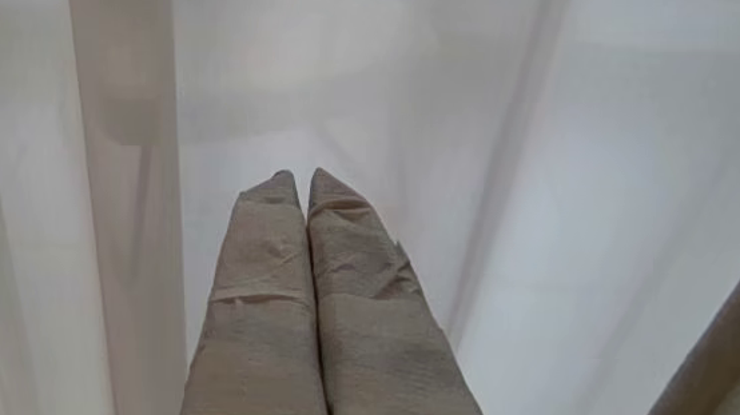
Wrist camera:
Q1. How far away from the viewer does the pale floor at pixel (655,216) sit? Measure in meters. Format: JSON
A1. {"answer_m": 0.475}

Q2. For this image, determine the depth of the point at (636,155). Measure in meters. Format: JSON
A2. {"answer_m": 0.457}

Q3. Work out how far the point at (501,182) is from the camera's viewpoint. Measure in meters. Format: JSON
A3. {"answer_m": 0.465}

Q4. Find the distance between the point at (651,202) and the camera. Measure in meters. Format: JSON
A4. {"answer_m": 0.472}

Q5. What distance separates the point at (651,202) from the pale floor at pixel (655,216)? Measure in meters. Format: JSON
A5. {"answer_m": 0.009}

Q6. Tell me how far into the scene the point at (426,126) sits, measured from the camera. Measure in meters. Format: JSON
A6. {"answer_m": 0.450}

